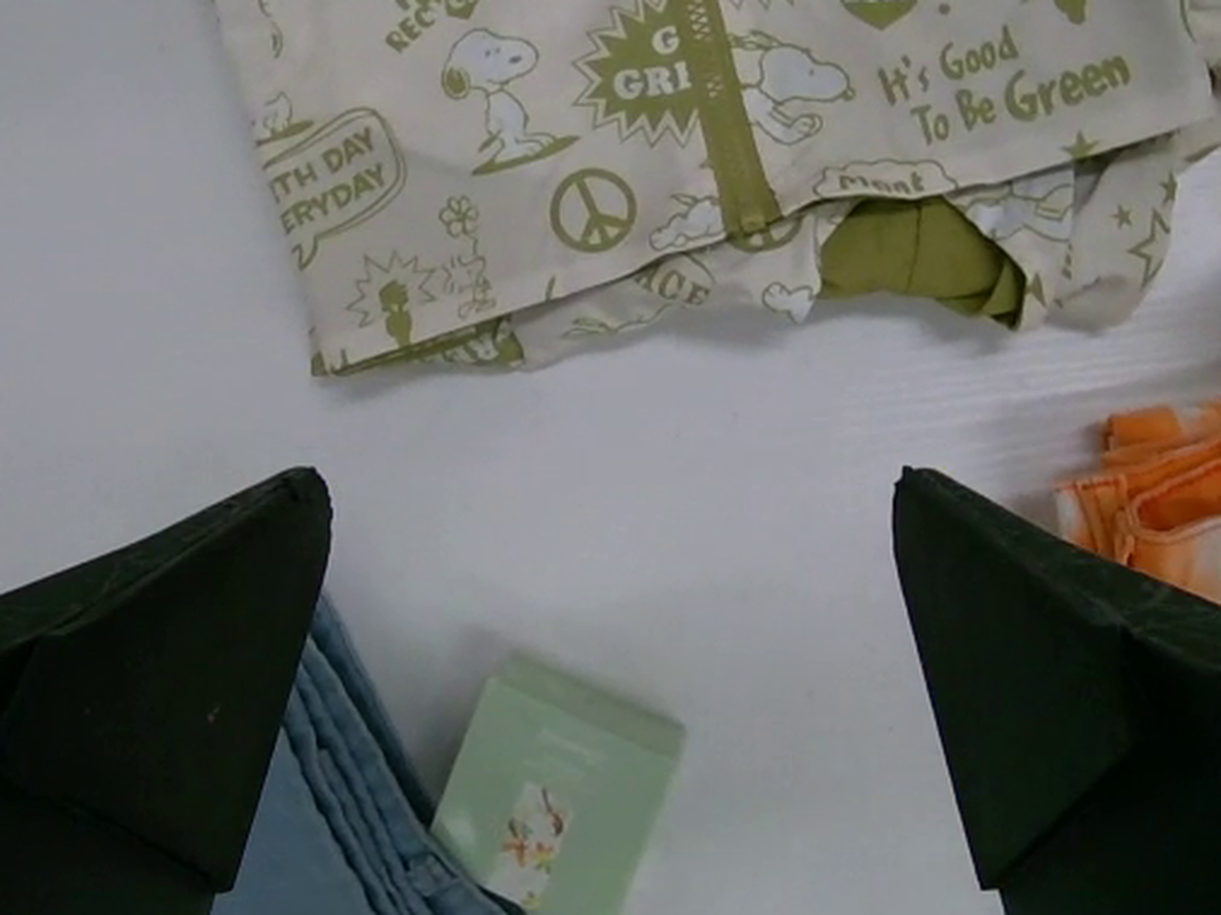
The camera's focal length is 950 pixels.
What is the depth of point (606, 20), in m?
0.334
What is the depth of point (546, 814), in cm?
34.8
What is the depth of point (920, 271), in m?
0.325
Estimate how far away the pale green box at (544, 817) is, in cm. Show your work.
Real size: about 8.1 cm
Edge pixels: (512, 900), (595, 691)
Size in pixels = sqrt((595 - 512)^2 + (900 - 691)^2) = 225 px
Distance = focal length * real size / size in pixels = 950 * 8.1 / 225 = 34.2 cm
